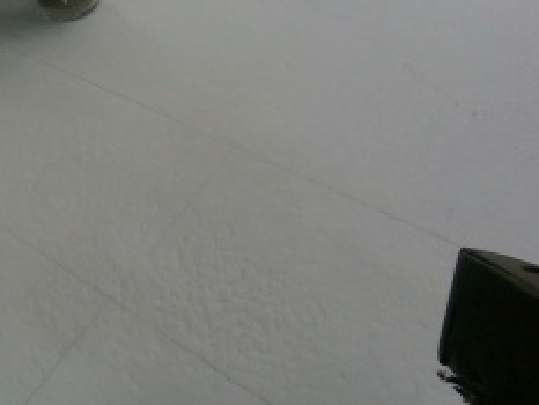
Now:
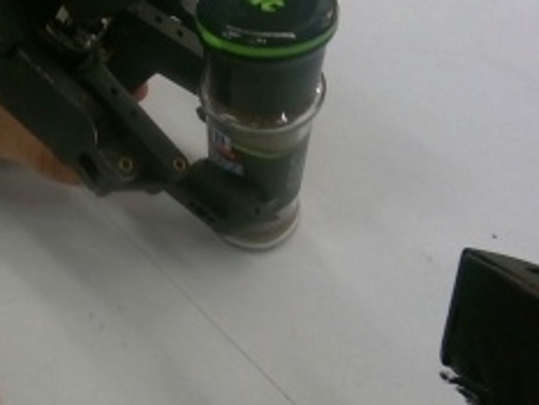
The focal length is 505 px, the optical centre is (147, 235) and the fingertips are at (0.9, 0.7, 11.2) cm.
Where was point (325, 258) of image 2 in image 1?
[123, 13]
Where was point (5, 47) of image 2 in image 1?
out of view
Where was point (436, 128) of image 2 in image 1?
out of view
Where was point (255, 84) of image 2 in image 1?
out of view
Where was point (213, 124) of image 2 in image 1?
out of view
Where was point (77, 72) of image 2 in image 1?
out of view
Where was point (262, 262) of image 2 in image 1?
[79, 24]
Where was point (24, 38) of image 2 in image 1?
out of view
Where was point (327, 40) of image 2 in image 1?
out of view
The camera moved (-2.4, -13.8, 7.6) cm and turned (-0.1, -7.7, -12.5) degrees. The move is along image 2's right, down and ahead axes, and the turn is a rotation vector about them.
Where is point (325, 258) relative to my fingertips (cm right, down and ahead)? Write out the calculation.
Same point in image 1: (123, 13)
Lens distortion: small
Corrected for the turn = (123, 13) rotated by (0.1, 7.7, 12.5) degrees = (240, 17)
Parallax in y = 17 - 258 = -241 px
Pixels from centre = 17 - 235 = -218 px
Depth = (focal length · move down - pixels from centre · move ahead) / parallax = (505 · (-13.8) - (-218) · 7.6) / (-241) = (-6969 - (-1656.8)) / (-241) = -5312.2 / (-241) = 22.0 cm
Right of the camera = (x - centre x) · depth / focal length = (325 - 147) · 22.0 / 505 = 7.8 cm
Down from the camera = (y - centre y) · depth / focal length = (258 - 235) · 22.0 / 505 = 1.0 cm
Offset = (right, down, depth) - fingertips = (7.8, 1.0, 22.0) - (0.9, 0.7, 11.2) = (6.9, 0.3, 10.8) cm
Would the fingertips close on that exact spot? no
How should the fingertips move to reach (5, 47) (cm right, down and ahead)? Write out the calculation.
Same point in image 1: out of view, so can't triangulate
Depth by eye ≈ 15.0 cm
Right of the camera = (x - centre x) · depth / focal length = (5 - 147) · 15.0 / 505 = -4.2 cm
Down from the camera = (y - centre y) · depth / focal length = (47 - 235) · 15.0 / 505 = -5.6 cm
Offset = (right, down, depth) - fingertips = (-4.2, -5.6, 15.0) - (0.9, 0.7, 11.2) = (-5.1, -6.3, 3.8) cm
Would the fingertips close on that exact spot? no
